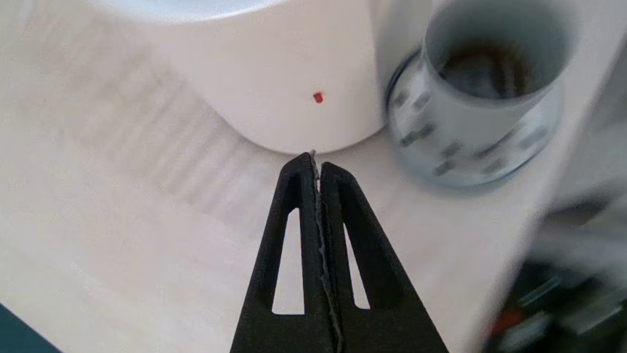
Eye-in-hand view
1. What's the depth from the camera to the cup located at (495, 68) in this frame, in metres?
The cup located at (495, 68) sits about 0.336 metres away.
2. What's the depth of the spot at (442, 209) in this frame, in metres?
The spot at (442, 209) sits about 0.408 metres away.
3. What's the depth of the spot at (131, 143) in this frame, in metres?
The spot at (131, 143) sits about 0.484 metres away.
